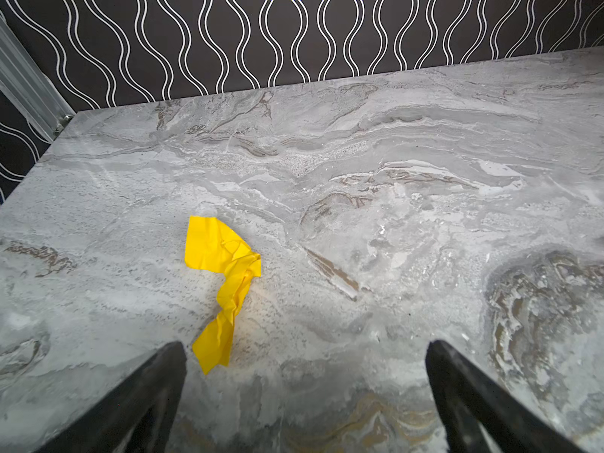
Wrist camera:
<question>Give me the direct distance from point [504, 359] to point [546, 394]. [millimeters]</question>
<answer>20 mm.</answer>
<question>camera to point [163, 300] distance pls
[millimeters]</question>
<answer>175 mm.</answer>
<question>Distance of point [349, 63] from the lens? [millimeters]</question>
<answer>392 mm.</answer>
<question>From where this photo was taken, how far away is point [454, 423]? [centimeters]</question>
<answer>8.1 cm.</answer>
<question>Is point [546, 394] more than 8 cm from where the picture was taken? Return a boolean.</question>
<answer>True</answer>
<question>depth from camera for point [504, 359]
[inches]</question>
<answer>5.6 in.</answer>
